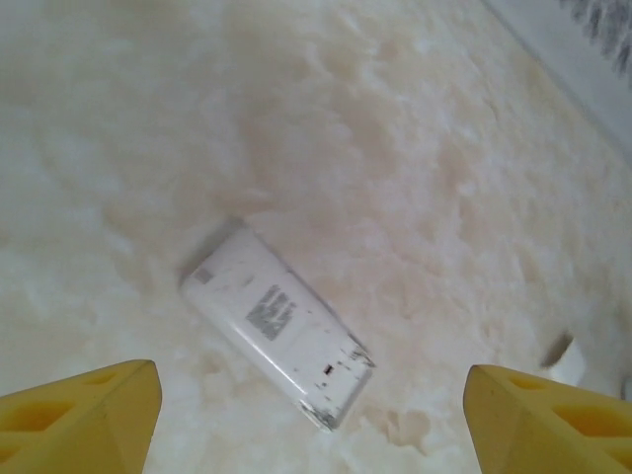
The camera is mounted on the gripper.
How far away does the spot at pixel (109, 158) sit from the point where this was shot? Tell me briefly. Answer: 21.1 cm, roughly.
Work out how far the spot at pixel (601, 403) is from the spot at pixel (412, 18). Tell me briefly. Answer: Around 37.0 cm, point to point.
Taking the spot at pixel (601, 403) as the closer one, how much farther is the spot at pixel (490, 16)? Tell me briefly. Answer: It's 34.6 cm farther away.
From the camera's viewpoint, is the spot at pixel (412, 18) closer in than the spot at pixel (304, 301)? Yes or no? Answer: no
